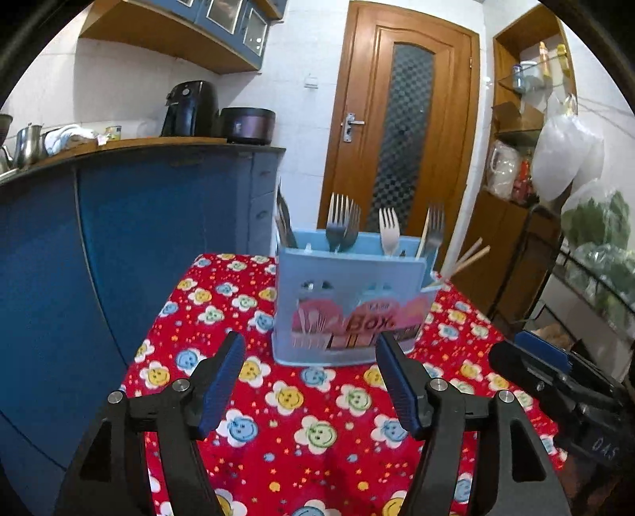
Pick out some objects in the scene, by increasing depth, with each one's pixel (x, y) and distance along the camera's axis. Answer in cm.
- blue plastic cutlery box: [331, 309], 23.7 cm
- metal fork: [351, 231], 26.0 cm
- metal fork: [339, 209], 26.1 cm
- metal fork: [434, 236], 27.5 cm
- metal fork: [389, 232], 28.0 cm
- blue kitchen cabinet: [146, 218], 50.8 cm
- black air fryer: [192, 109], 73.9 cm
- wooden door: [403, 126], 117.9 cm

